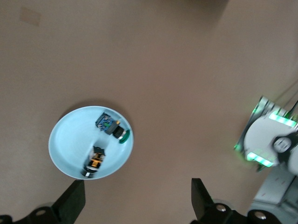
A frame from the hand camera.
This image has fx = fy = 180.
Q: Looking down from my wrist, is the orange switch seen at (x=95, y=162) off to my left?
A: Yes
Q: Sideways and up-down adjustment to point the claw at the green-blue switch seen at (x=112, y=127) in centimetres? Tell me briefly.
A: About 7.6 centimetres to the left and 1.2 centimetres up.
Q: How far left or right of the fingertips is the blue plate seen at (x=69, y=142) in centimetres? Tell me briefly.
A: From here, 17.4 centimetres to the left.
